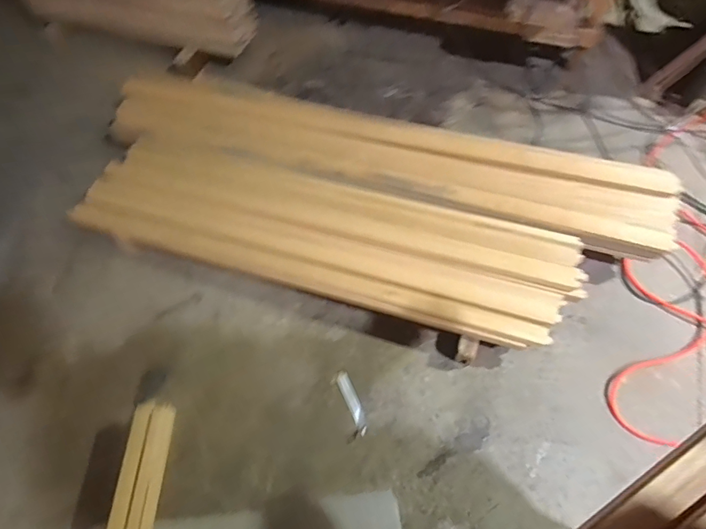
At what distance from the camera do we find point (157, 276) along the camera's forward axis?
148.3 centimetres

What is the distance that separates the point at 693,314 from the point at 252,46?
2.240 metres

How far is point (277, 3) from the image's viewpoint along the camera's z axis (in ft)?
7.357

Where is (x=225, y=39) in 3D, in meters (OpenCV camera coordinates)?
(-0.625, -1.098, 1.984)

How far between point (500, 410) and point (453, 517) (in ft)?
1.127

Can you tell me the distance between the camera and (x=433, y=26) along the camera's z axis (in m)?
1.915

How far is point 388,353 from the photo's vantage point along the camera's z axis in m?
1.329

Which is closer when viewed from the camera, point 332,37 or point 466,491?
point 466,491

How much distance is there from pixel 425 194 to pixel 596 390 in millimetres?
821

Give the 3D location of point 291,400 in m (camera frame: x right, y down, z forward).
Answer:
(-0.199, 0.435, 1.307)

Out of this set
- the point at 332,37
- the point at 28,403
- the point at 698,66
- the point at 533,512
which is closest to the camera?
the point at 533,512

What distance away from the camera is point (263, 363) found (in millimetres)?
1342

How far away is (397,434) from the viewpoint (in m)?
1.253

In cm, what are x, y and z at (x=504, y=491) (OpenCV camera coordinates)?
(42.6, 64.1, 116.3)

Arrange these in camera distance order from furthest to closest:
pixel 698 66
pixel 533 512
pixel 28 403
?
pixel 698 66 → pixel 28 403 → pixel 533 512

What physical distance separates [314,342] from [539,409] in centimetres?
73.8

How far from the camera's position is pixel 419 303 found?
1.306m

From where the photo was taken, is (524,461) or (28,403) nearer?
(524,461)

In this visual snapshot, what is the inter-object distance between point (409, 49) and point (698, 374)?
5.477 feet

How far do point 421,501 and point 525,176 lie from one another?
110.5 cm

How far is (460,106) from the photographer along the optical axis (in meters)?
1.843

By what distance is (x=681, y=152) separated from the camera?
5.385ft

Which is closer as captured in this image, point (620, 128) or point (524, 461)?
point (524, 461)
